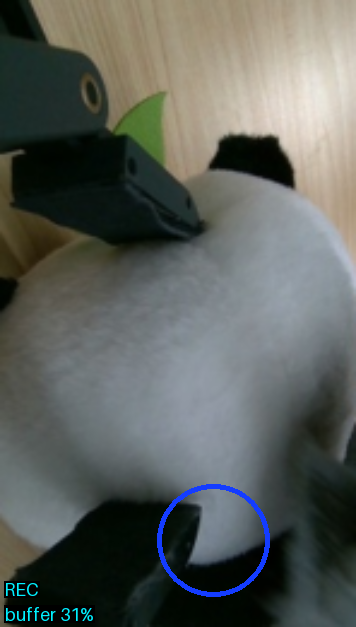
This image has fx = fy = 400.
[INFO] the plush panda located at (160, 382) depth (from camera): 9.6 cm
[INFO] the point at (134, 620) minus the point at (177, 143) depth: -12.5 cm
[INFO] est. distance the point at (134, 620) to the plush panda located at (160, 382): 4.8 cm
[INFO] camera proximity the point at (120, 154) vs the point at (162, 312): the point at (120, 154)
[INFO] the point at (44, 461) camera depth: 10.2 cm
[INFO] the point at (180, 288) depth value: 9.8 cm
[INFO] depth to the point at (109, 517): 8.3 cm
